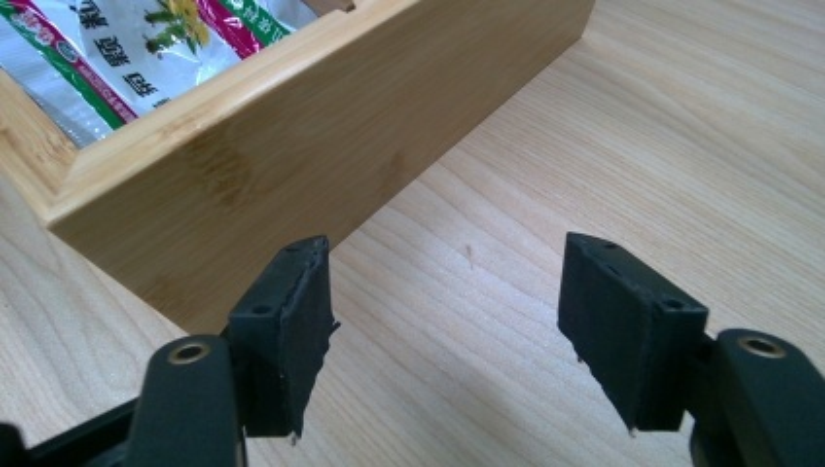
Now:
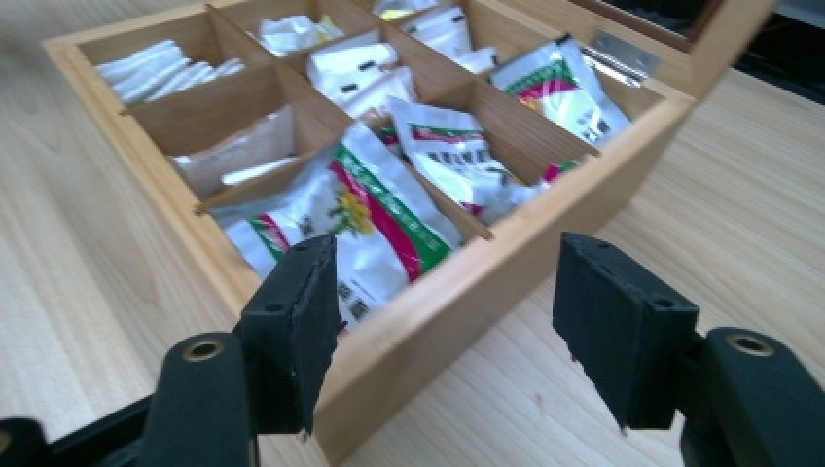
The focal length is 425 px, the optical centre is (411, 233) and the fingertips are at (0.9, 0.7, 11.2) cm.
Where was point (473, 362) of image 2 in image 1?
[390, 220]
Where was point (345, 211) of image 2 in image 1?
[174, 19]
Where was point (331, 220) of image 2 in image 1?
[152, 28]
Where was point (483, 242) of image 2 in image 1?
[341, 14]
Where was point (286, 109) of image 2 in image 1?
out of view
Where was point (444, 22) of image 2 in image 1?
out of view
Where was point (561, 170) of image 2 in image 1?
out of view
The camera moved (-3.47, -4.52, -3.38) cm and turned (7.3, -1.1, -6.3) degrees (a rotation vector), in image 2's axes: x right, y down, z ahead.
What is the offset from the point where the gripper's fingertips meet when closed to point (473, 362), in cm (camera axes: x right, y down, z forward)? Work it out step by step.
Match in image 1: (390, 220)
Lens distortion: small
Corrected for the turn = (390, 220) rotated by (-7.3, 1.1, 6.3) degrees = (397, 272)
Parallax in y = 272 - 362 = -90 px
Pixels from centre = 272 - 233 = 39 px
Depth = (focal length * move down - pixels from centre * move ahead) / parallax = (425 * (-4.52) - 39 * (-3.38)) / (-90) = (-1921 - (-131.82)) / (-90) = -1789.18 / (-90) = 19.9 cm
Right of the camera = (x - centre x) * depth / focal length = (473 - 411) * 19.9 / 425 = 2.9 cm
Down from the camera = (y - centre y) * depth / focal length = (362 - 233) * 19.9 / 425 = 6.0 cm
From the fingertips = (right, down, depth) - fingertips = (2.9, 6.0, 19.9) - (0.9, 0.7, 11.2) = (2.0, 5.3, 8.7) cm
Between the fingers? no
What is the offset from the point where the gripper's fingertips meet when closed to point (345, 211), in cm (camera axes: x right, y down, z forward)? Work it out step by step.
Match in image 1: (174, 19)
Lens distortion: small
Corrected for the turn = (174, 19) rotated by (-7.3, 1.1, 6.3) degrees = (218, 63)
Parallax in y = 63 - 211 = -148 px
Pixels from centre = 63 - 233 = -170 px
Depth = (focal length * move down - pixels from centre * move ahead) / parallax = (425 * (-4.52) - (-170) * (-3.38)) / (-148) = (-1921 - 574.6) / (-148) = -2495.6 / (-148) = 16.9 cm
Right of the camera = (x - centre x) * depth / focal length = (345 - 411) * 16.9 / 425 = -2.6 cm
Down from the camera = (y - centre y) * depth / focal length = (211 - 233) * 16.9 / 425 = -0.9 cm
From the fingertips = (right, down, depth) - fingertips = (-2.6, -0.9, 16.9) - (0.9, 0.7, 11.2) = (-3.5, -1.6, 5.7) cm
Between the fingers? no
